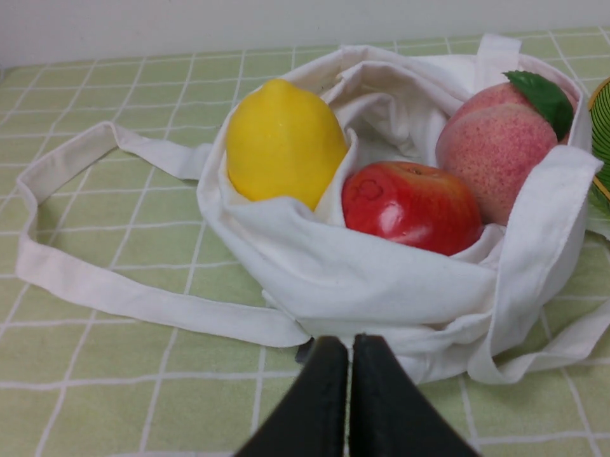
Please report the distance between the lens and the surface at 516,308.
0.219 m.
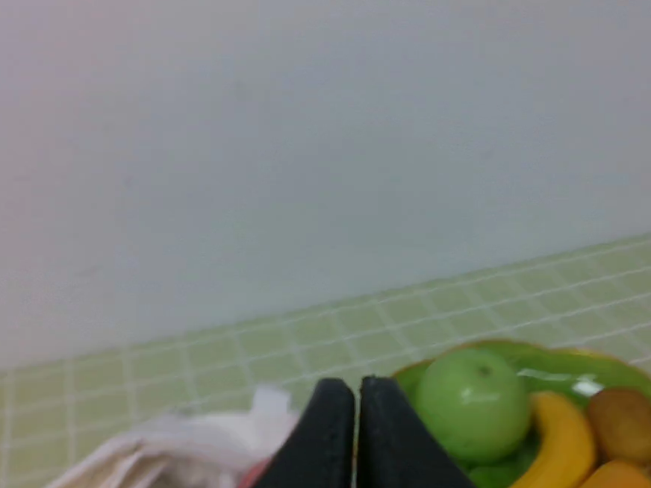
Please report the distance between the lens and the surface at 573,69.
0.607 m.
